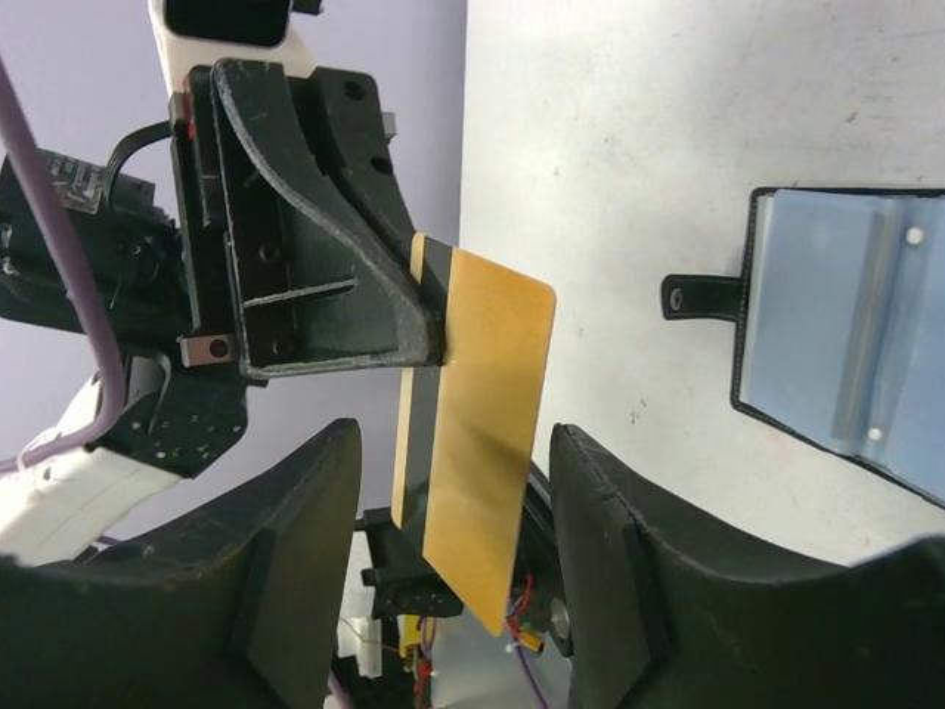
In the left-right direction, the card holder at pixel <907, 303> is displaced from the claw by 15.8cm to the right.
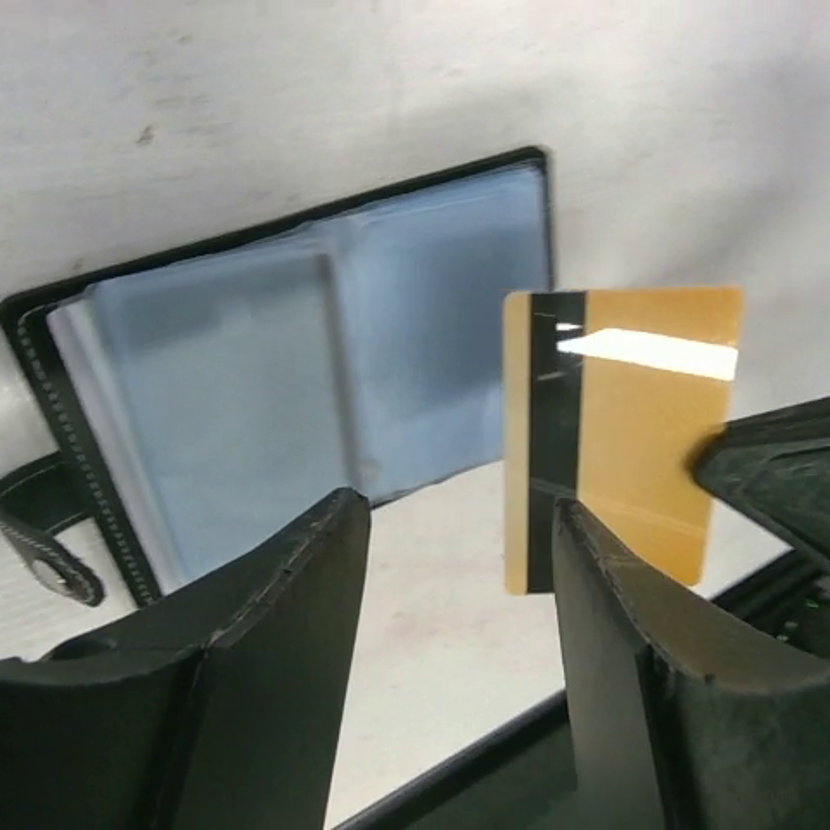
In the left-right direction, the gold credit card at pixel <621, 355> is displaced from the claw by 3.7cm to the right.
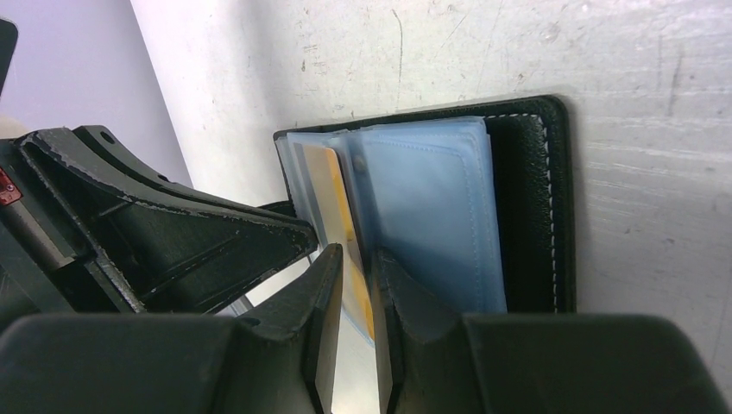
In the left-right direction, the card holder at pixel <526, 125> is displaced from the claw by 3.8cm to the right.
